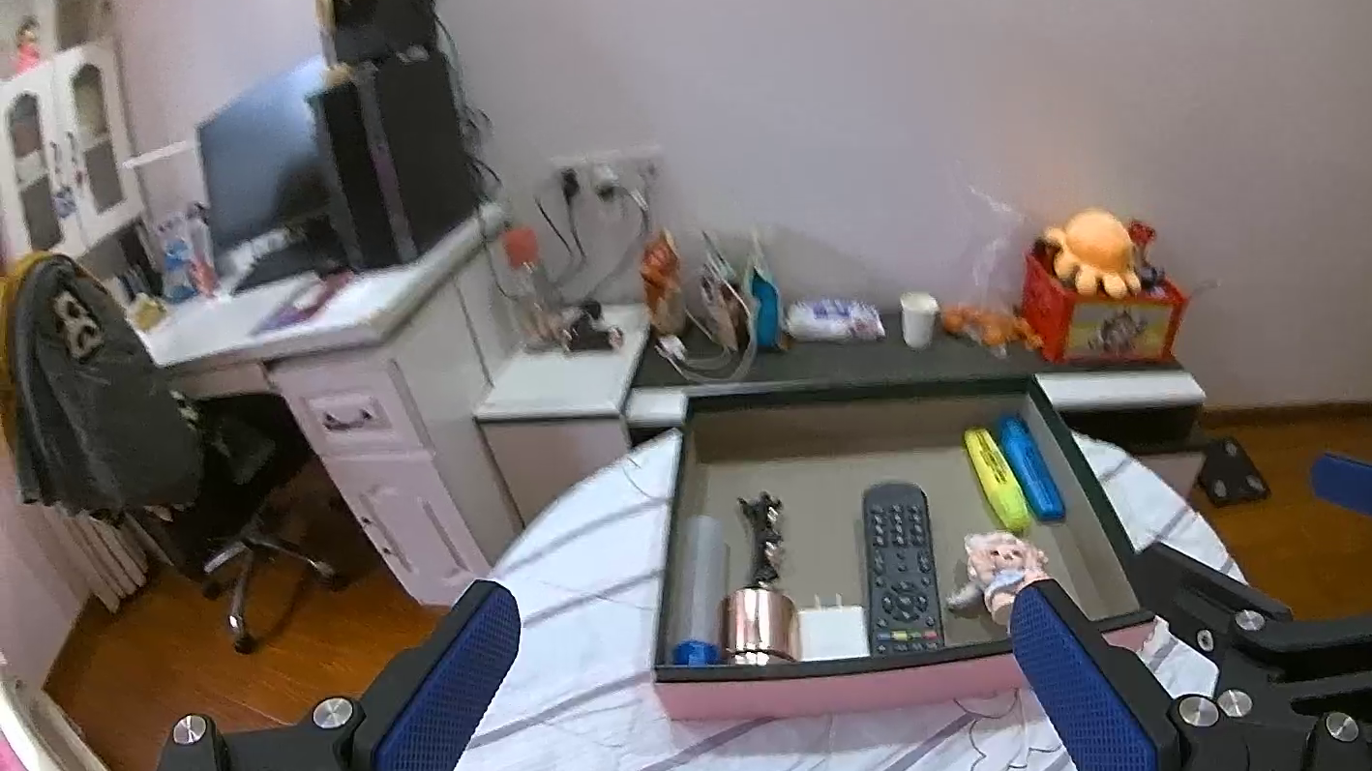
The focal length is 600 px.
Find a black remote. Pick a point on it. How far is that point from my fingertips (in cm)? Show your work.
Where the fingertips would meet: pixel (758, 567), depth ~ 13.1 cm
Black remote: pixel (900, 564), depth ~ 35.5 cm
Forward = object depth - fingertip depth = 35.5 - 13.1 = 22.4 cm
Right of the fingertips ~ 8.8 cm
Down from the fingertips ~ 6.0 cm
Distance = sqrt(forward**2 + right**2 + down**2) = sqrt(22.4**2 + 8.8**2 + 6.0**2) = 24.8 cm
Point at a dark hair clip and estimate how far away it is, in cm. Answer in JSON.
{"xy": [763, 536], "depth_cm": 38.7}
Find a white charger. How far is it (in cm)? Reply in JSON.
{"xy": [833, 634], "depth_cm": 31.4}
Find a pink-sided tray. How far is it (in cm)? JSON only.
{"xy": [833, 696], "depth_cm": 28.4}
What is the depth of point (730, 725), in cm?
29.6
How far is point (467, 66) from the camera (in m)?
0.987
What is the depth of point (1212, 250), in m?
1.136
